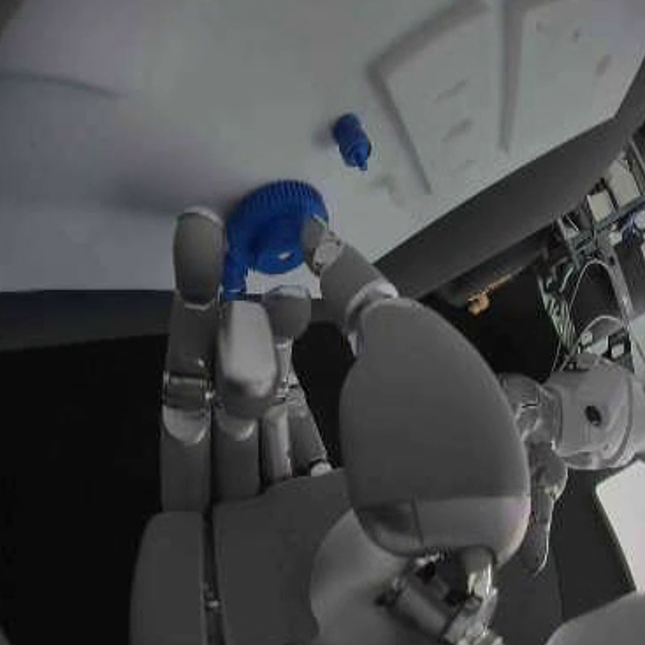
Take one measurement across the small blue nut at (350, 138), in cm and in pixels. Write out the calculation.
Actual size ≈ 2.3 cm
Opposite edges: (340, 118), (366, 170)
Apparent size = √((366 − 340)² + (170 − 118)²) = 58 px
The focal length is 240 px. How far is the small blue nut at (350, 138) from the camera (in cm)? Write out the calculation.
Depth = focal length × actual size / apparent size = 240 × 2.3 / 58 = 9.5 cm
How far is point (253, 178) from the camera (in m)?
0.100
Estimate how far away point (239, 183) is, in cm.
9.9
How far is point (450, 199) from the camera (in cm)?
18.0
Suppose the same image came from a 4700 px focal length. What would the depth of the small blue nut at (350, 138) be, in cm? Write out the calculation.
Depth = focal length × actual size / apparent size = 4700 × 2.3 / 58 = 186.4 cm
